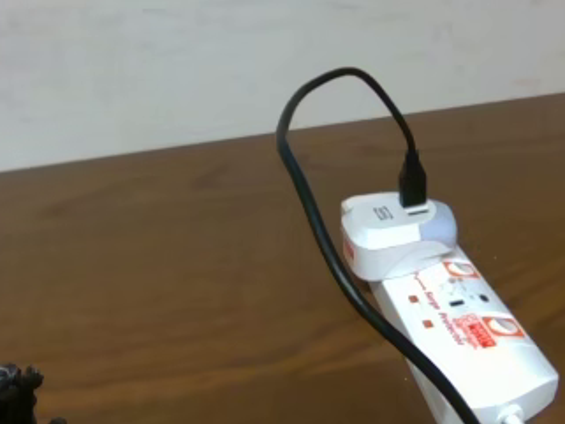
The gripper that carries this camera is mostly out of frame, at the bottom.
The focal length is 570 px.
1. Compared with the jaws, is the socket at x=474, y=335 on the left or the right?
right
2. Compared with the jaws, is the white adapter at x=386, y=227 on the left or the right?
right
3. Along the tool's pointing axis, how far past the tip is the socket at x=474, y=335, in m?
0.178
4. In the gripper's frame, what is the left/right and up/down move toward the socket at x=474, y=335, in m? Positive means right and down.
0.089, 0.116
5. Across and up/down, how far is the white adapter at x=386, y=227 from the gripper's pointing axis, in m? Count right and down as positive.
0.046, 0.080
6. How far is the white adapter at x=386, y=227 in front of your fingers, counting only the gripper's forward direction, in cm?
23.4
